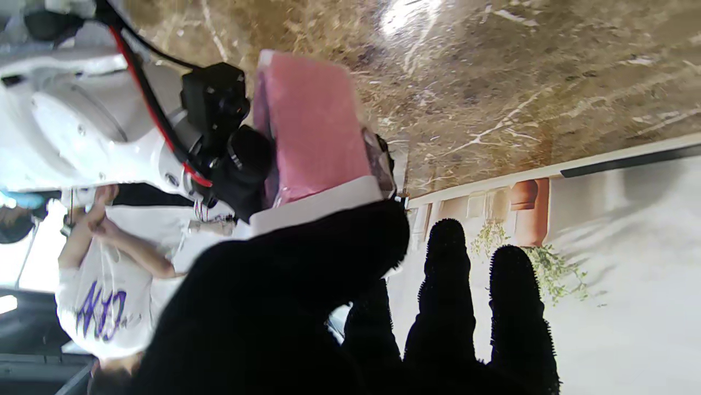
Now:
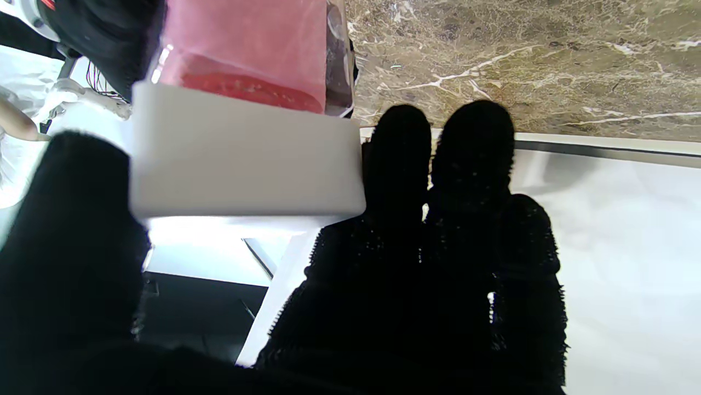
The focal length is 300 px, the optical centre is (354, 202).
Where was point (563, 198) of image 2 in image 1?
[655, 213]
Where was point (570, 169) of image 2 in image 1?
[653, 180]
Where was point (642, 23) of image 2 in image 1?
[644, 37]
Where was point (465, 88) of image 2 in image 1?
[505, 136]
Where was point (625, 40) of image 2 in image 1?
[637, 54]
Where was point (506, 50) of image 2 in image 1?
[527, 97]
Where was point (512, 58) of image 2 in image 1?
[536, 101]
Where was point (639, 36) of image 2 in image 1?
[648, 47]
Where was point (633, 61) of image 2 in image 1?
[657, 67]
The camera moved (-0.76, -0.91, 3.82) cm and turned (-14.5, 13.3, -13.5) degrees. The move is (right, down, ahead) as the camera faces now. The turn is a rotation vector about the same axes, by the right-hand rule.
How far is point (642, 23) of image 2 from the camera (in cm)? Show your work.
In image 1: (644, 37)
Lens distortion: too large to triangulate
Depth ≈ 24.5 cm
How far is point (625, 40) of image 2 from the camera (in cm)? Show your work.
In image 1: (637, 54)
Lens distortion: small
With the camera's turn undone = (637, 54) rotated by (14.5, -13.3, 13.5) degrees = (584, 49)
Shift in x = 584 − 625 = -41 px
Pixels from centre = 584 − 354 = 230 px
Depth = (focal length × move right − pixels from centre × move ahead) / shift = (300 × (-0.76) − 230 × 3.82) / (-41) = (-228 − 878.6) / (-41) = -1106.6 / (-41) = 27.0 cm
